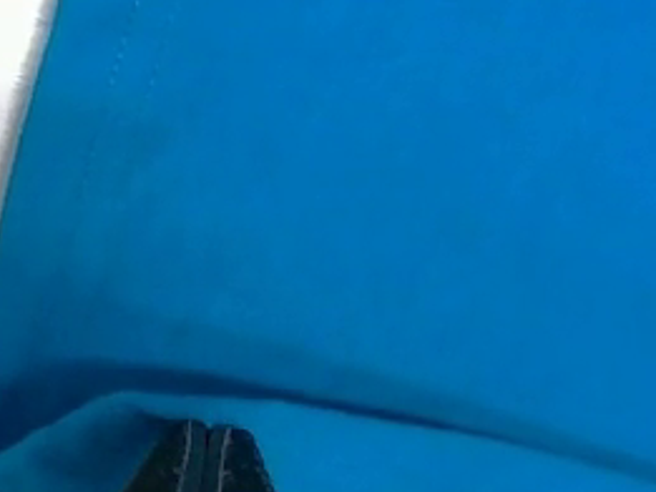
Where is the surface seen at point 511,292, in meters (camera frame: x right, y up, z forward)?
(0.038, -0.010, 0.208)

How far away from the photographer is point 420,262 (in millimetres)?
198

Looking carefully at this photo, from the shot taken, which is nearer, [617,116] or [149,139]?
[149,139]

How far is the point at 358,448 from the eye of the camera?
0.20m

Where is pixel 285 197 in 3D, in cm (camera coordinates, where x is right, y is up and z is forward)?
(-0.8, 0.9, 18.4)

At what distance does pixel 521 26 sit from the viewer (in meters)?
0.19

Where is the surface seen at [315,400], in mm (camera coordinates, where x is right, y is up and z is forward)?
(-3, -31, 198)

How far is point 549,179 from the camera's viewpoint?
204 millimetres

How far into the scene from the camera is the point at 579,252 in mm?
212

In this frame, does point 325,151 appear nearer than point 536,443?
Yes

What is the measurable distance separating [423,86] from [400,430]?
0.227 feet

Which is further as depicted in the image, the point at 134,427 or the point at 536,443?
the point at 536,443

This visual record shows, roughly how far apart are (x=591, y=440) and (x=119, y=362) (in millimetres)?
111

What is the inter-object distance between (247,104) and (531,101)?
57 mm

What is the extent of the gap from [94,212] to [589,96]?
100 mm

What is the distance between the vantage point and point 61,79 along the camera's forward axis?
162 millimetres

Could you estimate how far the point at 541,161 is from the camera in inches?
7.97

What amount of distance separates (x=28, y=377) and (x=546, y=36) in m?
0.12

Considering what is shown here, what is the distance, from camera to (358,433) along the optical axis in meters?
0.20

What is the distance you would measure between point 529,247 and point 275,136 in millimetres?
60

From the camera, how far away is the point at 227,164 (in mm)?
178
